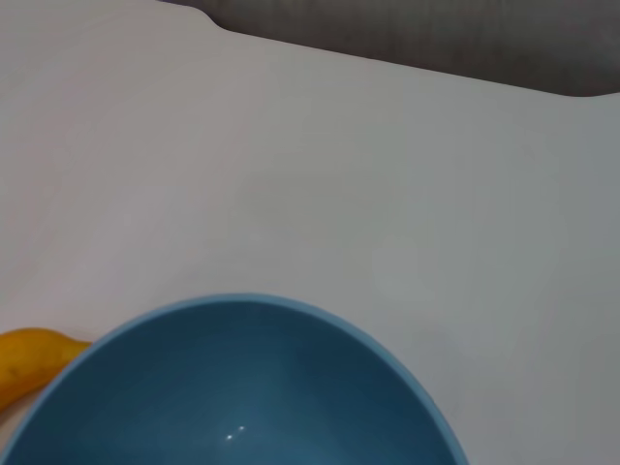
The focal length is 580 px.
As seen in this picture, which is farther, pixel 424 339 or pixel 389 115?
pixel 389 115

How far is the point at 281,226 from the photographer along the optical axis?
38.9cm

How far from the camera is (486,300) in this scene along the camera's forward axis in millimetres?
337

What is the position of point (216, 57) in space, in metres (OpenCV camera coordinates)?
(-0.089, -0.156, 0.523)

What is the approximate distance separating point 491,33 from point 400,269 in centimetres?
22.1

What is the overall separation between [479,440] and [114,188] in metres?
0.298

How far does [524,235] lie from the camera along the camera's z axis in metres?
0.363

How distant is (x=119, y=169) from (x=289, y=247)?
156 mm

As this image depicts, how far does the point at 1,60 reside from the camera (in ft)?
1.822

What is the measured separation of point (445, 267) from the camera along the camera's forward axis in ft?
1.161

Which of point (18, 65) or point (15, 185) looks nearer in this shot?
point (15, 185)

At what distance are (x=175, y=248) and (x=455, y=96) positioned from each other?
9.46 inches

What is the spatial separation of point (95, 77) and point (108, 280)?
231mm

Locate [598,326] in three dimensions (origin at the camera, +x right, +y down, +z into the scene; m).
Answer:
(0.152, 0.050, 0.319)

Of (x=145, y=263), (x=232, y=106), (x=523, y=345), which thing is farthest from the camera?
(x=232, y=106)

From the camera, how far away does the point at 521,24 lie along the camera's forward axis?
441mm

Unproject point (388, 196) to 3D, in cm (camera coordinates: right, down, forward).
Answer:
(4.9, -2.6, 39.6)

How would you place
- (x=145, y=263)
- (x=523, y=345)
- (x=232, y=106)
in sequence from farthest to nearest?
(x=232, y=106) → (x=145, y=263) → (x=523, y=345)

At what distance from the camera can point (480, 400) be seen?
30.0 cm

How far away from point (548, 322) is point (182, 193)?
0.254 metres

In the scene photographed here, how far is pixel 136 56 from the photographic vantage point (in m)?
0.537

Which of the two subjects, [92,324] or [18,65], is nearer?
[92,324]

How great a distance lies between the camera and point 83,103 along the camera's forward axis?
0.500 m
